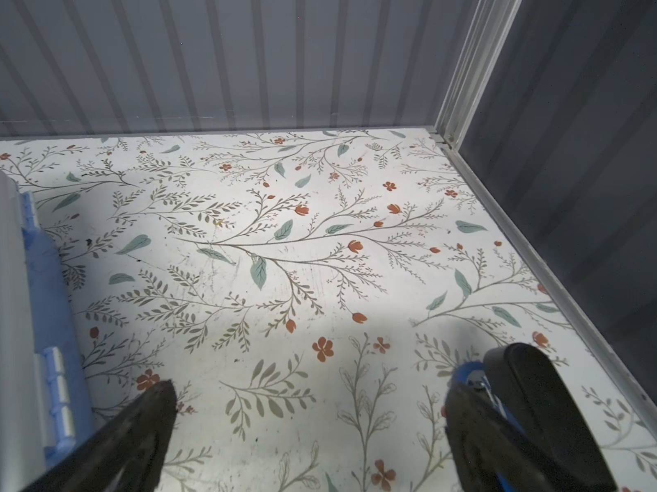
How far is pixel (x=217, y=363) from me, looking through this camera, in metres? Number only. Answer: 0.201
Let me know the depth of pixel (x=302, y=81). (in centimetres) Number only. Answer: 41.5
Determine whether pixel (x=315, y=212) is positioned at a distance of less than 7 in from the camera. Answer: No
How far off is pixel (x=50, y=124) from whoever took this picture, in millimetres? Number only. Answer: 398
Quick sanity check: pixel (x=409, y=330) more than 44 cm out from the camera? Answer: No
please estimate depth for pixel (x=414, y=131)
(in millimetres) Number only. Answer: 444
